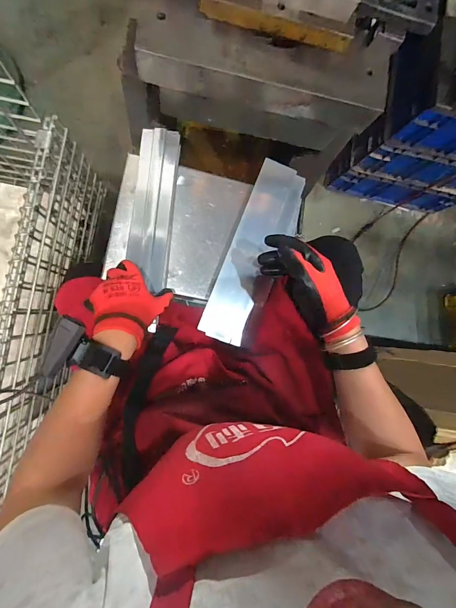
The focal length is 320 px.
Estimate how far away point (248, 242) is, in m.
0.556
